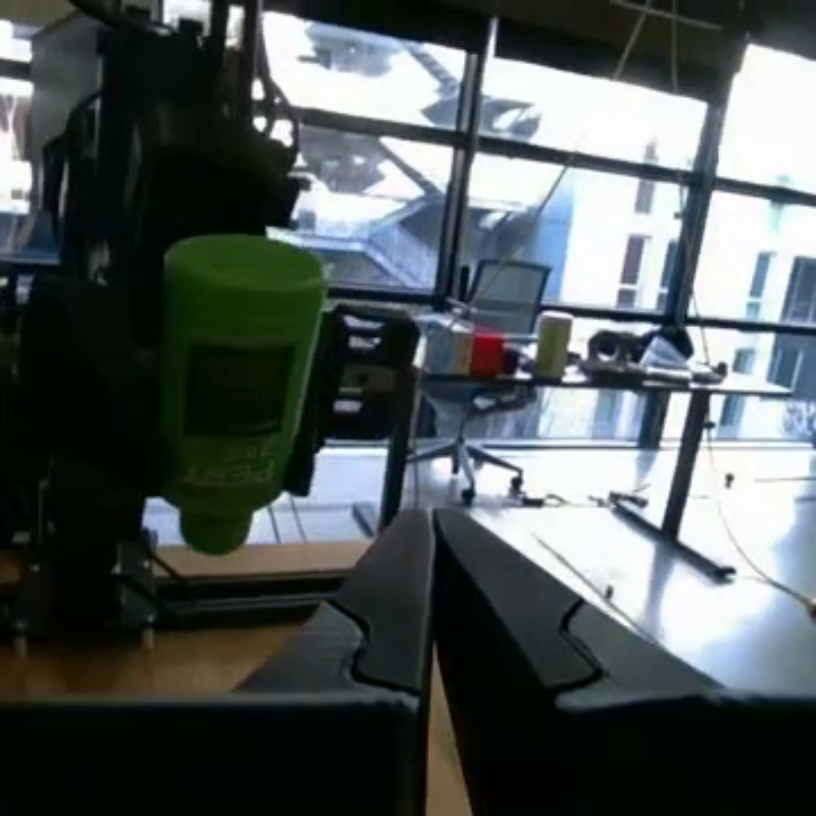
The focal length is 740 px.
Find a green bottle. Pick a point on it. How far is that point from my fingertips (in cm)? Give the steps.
Where the fingertips would meet: at (442, 531), depth ≈ 10.9 cm
Green bottle: at (243, 282), depth ≈ 16.9 cm
Forward = object depth - fingertip depth = 16.9 - 10.9 = 6.0 cm
Right of the fingertips ≈ -4.0 cm
Down from the fingertips ≈ -4.7 cm
Straight-line distance = √(forward² + right² + down²) = √(6.0² + (-4.0)² + (-4.7)²) = 8.6 cm
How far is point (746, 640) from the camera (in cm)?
251.8
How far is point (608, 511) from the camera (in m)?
3.617
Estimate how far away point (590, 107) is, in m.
3.855
